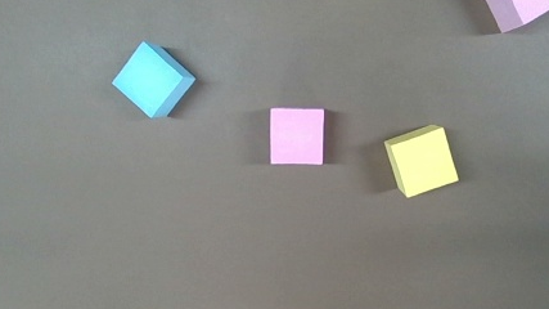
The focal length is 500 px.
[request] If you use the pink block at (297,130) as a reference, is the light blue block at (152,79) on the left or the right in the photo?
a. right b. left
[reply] b
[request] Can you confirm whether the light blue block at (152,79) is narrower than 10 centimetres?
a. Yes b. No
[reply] a
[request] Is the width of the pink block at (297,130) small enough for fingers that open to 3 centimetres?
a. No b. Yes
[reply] a
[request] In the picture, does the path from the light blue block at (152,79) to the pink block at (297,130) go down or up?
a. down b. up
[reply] a
